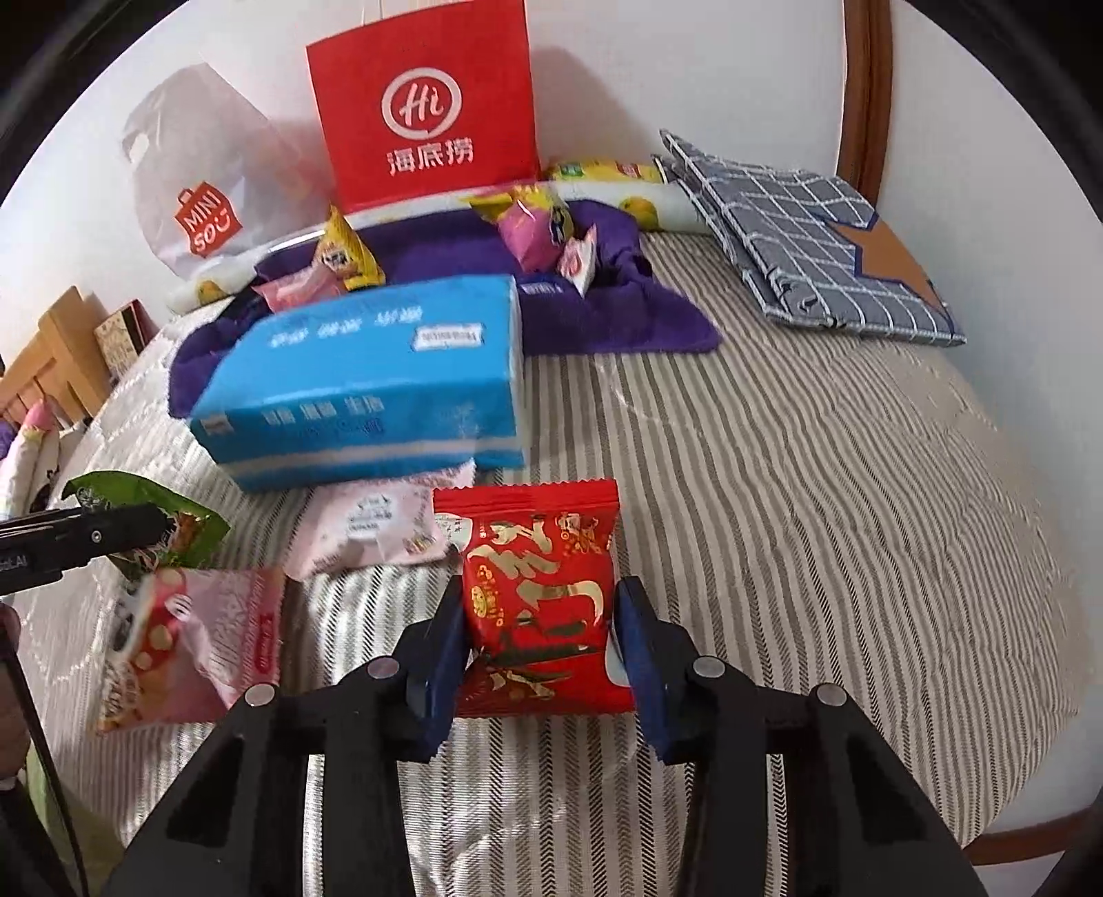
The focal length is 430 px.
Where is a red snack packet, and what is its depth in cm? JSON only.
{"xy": [534, 546], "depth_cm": 11.0}
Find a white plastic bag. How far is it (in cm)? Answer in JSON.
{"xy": [262, 188], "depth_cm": 30.5}
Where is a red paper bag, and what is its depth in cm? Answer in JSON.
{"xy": [415, 141], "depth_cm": 32.0}
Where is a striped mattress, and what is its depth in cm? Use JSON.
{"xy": [828, 512], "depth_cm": 16.1}
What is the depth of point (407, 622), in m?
0.143
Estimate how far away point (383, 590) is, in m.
0.152
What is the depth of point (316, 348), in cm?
15.6
